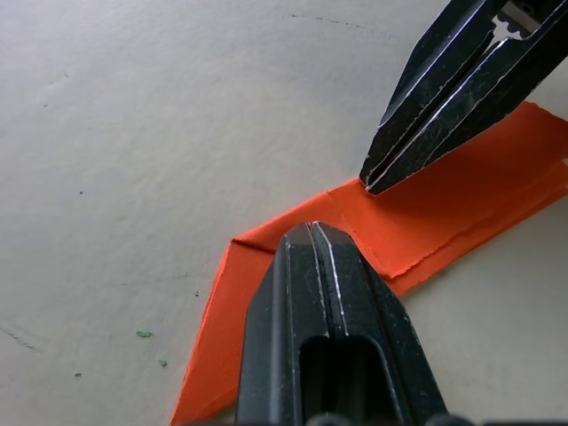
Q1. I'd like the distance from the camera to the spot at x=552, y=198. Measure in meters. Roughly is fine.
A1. approximately 0.11 m

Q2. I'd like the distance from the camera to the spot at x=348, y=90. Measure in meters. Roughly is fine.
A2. approximately 0.13 m

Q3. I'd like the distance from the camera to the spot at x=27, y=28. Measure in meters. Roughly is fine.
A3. approximately 0.15 m

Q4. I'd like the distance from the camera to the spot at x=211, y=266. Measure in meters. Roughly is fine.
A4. approximately 0.10 m

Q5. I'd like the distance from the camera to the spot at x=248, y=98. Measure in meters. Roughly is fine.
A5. approximately 0.13 m

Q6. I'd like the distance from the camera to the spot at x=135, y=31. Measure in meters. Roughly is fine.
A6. approximately 0.15 m

